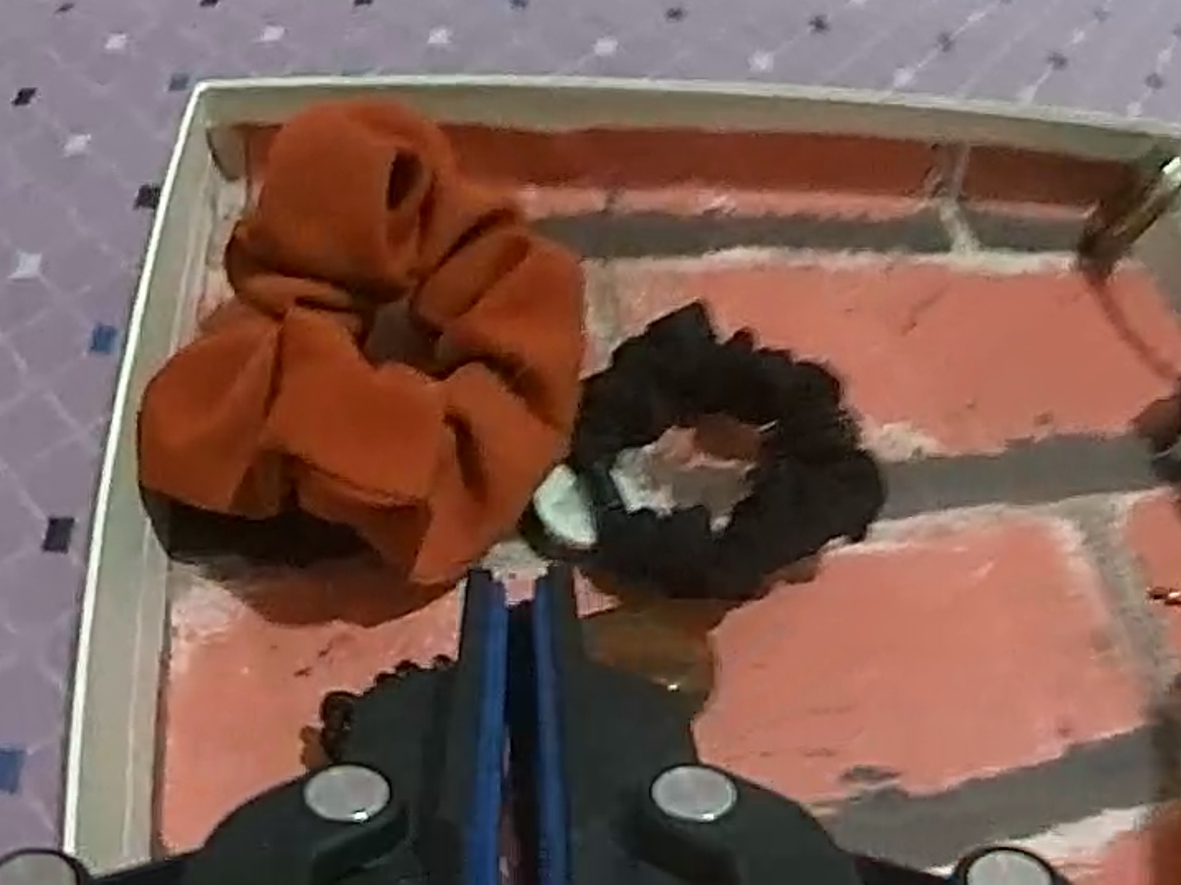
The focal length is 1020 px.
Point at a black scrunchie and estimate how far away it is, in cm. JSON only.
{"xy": [816, 486], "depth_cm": 18.4}
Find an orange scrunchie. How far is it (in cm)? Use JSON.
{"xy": [275, 411], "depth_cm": 15.5}
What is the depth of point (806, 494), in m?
0.183
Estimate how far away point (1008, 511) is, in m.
0.210
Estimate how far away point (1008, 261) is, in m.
0.270
